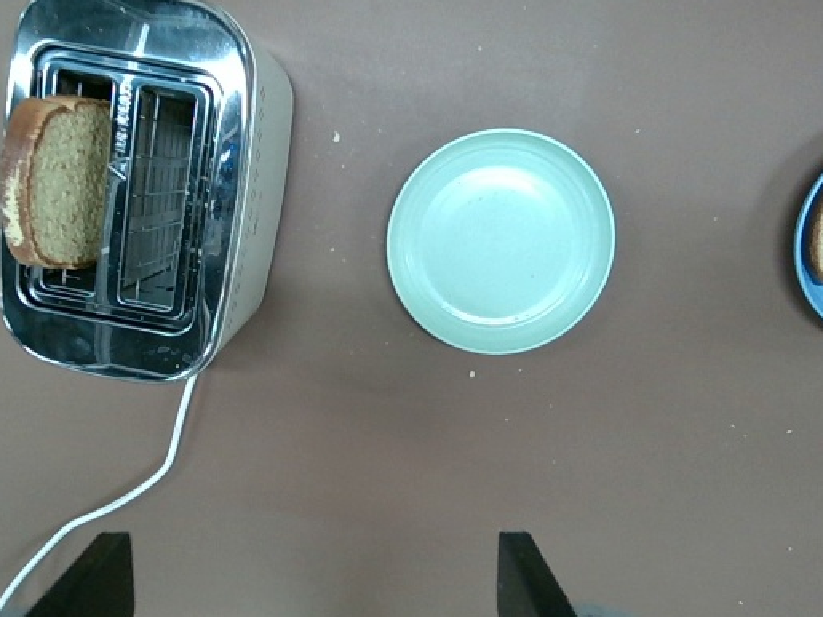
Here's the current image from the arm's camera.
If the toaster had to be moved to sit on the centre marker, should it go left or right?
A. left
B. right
B

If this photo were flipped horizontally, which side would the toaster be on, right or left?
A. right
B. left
A

